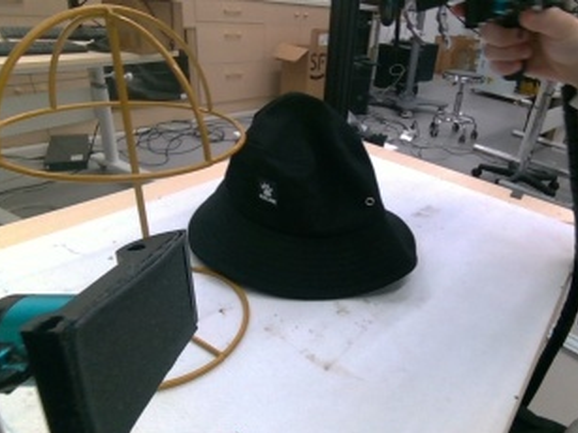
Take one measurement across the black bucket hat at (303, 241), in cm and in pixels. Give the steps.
Physical size ≈ 19.3 cm
Edge pixels: (270, 295), (362, 146)
Size in pixels = sqrt((362 - 270)^2 + (295 - 146)^2) = 175 px
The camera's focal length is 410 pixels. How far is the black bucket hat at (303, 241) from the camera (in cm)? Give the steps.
Distance from the camera = focal length * physical size / size in pixels = 410 * 19.3 / 175 = 45.2 cm
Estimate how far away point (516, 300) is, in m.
0.466
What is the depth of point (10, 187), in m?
1.802
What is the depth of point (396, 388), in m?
0.339
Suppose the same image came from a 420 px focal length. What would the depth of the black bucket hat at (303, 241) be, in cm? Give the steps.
Distance from the camera = focal length * physical size / size in pixels = 420 * 19.3 / 175 = 46.3 cm
